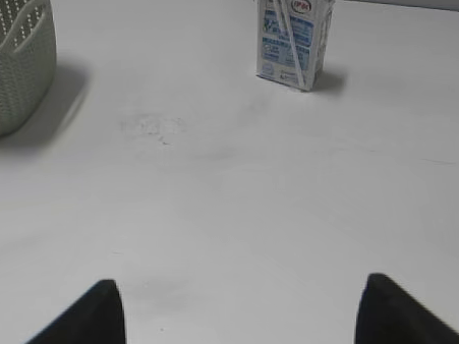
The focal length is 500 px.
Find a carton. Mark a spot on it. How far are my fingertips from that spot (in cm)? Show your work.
Where the fingertips would meet: at (243, 318), depth ≈ 12.1 cm
Carton: at (308, 5), depth ≈ 47.2 cm
Ahead = object depth - fingertip depth = 47.2 - 12.1 = 35.1 cm
Right of the fingertips ≈ 5.8 cm
Down from the fingertips ≈ -22.1 cm
Distance = sqrt(ahead^2 + right^2 + down^2) = sqrt(35.1^2 + 5.8^2 + (-22.1)^2) = 41.9 cm
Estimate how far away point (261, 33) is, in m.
0.518
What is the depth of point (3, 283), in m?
0.391
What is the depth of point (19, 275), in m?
0.396
